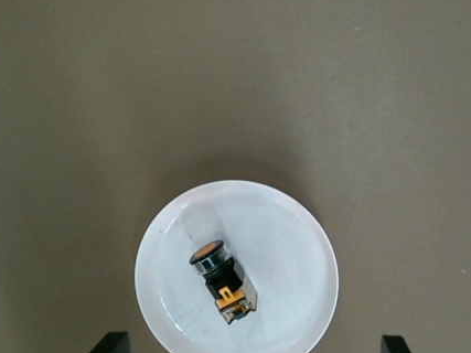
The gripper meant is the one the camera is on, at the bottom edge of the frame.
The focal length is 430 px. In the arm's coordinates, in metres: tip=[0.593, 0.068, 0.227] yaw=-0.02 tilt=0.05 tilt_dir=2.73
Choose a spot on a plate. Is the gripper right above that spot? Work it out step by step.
Plate: at (282, 249)
Spot straight below the gripper: (284, 232)
Error right in the picture ≈ -0.002 m
Error up in the picture ≈ -0.017 m
Picture right, in the arm's axes = (cos(yaw), sin(yaw)) = (cos(-0.02), sin(-0.02)) = (1.000, -0.020)
Picture up, in the arm's axes = (-sin(yaw), cos(yaw)) = (0.020, 1.000)
Move = error right × picture right + error up × picture up = -0.002 × (1.000, -0.020) + (-0.017) × (0.020, 1.000) = (-0.002, -0.017) m
Target = tip + move = (0.593, 0.068) + (-0.002, -0.017) = (0.591, 0.051) m
Length of the move = √((-0.002)² + (-0.017)²) = 0.017 m
Lined up (within 0.02 m)? 0.017 < 0.02, so yes
